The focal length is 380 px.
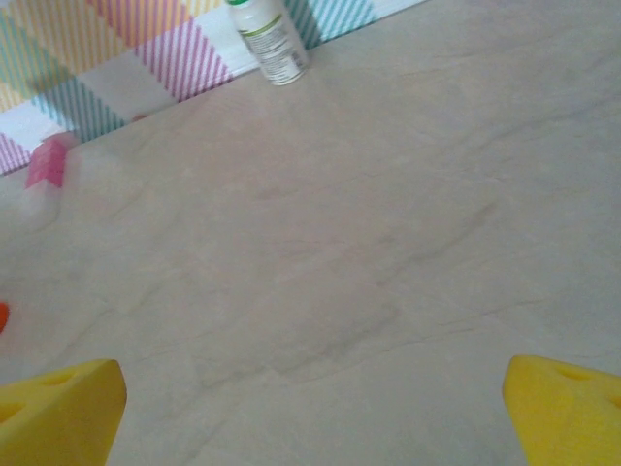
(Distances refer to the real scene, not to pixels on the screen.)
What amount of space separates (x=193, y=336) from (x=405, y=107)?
0.260 metres

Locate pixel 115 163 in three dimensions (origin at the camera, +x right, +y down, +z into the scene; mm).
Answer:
(-239, -89, 476)

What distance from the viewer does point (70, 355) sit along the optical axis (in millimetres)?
352

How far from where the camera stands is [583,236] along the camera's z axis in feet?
0.733

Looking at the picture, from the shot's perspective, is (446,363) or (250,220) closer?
(446,363)

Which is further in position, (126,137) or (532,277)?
(126,137)

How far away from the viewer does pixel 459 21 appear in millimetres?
346

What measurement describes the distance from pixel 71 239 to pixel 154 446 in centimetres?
27.6

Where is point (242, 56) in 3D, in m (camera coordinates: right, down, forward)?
(-0.073, -0.203, 0.434)

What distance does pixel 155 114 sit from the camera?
49.3 cm

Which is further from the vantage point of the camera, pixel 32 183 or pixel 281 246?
pixel 32 183

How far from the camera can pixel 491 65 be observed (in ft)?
1.013

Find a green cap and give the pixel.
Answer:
[237, 2]

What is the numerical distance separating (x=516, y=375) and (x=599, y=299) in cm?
16.2

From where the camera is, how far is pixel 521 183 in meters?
0.253

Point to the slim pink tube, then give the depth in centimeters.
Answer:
(47,165), 50.3 centimeters

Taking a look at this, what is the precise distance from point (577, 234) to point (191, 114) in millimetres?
405

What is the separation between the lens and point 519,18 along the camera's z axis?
1.047 ft

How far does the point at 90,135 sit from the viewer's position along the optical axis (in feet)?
1.768
